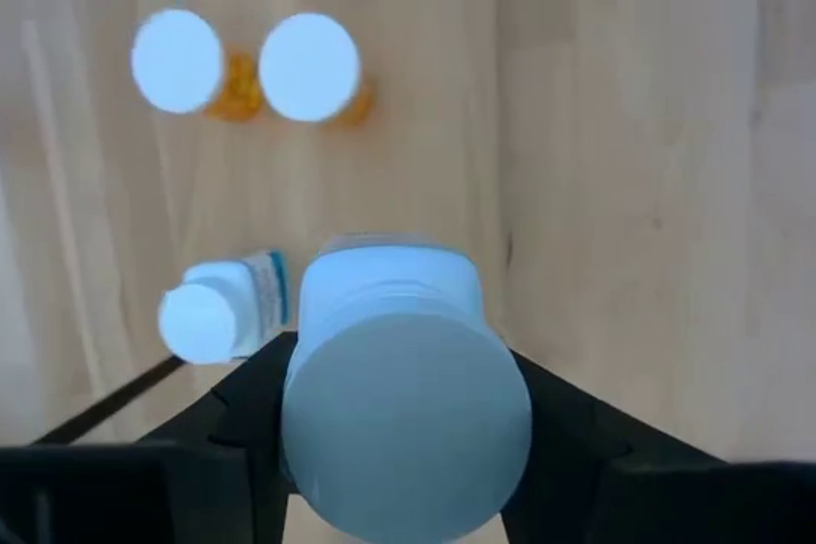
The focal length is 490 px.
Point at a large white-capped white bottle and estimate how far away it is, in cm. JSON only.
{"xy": [401, 396], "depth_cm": 7.2}
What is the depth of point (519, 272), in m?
0.32
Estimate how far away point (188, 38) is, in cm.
21.7
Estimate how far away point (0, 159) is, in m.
0.37
